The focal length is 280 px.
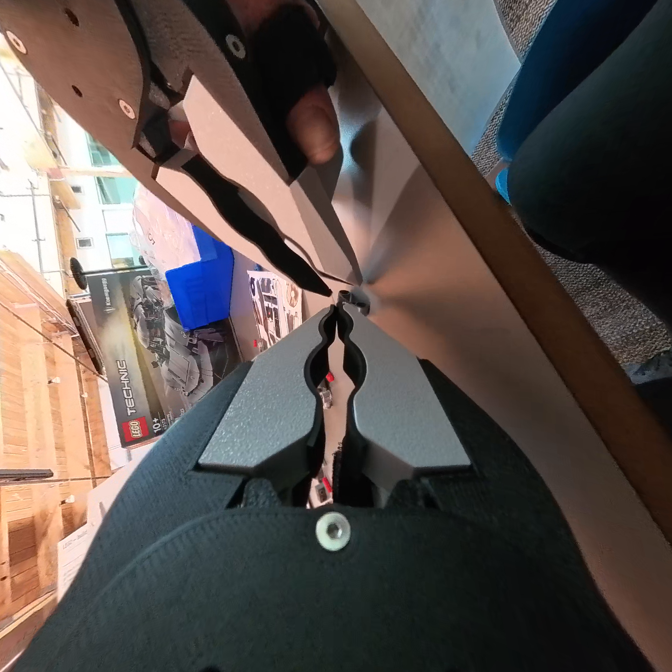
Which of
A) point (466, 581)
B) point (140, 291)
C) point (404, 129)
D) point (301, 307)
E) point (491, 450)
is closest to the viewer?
point (466, 581)

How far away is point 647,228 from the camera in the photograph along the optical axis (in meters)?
0.229

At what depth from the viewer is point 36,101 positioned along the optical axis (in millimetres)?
4916

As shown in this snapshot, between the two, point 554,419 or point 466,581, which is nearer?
point 466,581

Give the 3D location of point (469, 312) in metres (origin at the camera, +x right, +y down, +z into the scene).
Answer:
(0.049, -0.009, 0.104)

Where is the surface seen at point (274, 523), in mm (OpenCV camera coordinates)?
(-11, 33, 50)

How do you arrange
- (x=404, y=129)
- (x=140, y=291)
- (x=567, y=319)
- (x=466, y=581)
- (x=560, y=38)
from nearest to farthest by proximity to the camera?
(x=466, y=581) → (x=567, y=319) → (x=404, y=129) → (x=560, y=38) → (x=140, y=291)

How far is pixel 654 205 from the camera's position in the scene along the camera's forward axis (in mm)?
215

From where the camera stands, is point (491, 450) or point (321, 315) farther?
point (321, 315)

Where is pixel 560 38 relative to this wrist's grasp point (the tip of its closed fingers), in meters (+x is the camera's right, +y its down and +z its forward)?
(0.365, -0.469, 0.308)

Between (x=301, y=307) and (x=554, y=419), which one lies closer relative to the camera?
(x=554, y=419)

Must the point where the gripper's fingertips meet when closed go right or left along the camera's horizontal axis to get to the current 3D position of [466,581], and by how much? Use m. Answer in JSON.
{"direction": "right", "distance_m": 0.020}

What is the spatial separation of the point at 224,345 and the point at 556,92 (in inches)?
32.94

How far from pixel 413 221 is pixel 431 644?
121 millimetres

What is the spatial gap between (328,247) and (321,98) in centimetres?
5.4

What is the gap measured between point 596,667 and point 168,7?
0.156m

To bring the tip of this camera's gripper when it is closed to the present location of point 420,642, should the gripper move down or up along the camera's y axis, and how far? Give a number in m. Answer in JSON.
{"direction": "down", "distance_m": 0.057}

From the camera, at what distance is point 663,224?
8.65 inches

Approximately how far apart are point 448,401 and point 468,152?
2.716 ft

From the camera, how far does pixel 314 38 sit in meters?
0.099

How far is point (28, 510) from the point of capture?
398.6 cm

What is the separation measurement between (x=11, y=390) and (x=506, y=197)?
6.685 m

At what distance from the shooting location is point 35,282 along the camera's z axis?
4.746 m

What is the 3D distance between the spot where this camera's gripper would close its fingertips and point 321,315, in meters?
0.032

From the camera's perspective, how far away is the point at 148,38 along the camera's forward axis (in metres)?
0.083

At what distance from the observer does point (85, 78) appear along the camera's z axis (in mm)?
100

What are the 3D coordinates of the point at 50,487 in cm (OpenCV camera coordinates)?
(-438.3, 233.0, 433.0)
